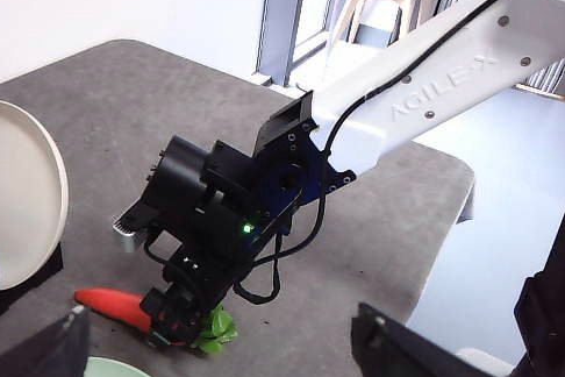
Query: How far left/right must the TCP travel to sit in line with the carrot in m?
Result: left: 0.109 m
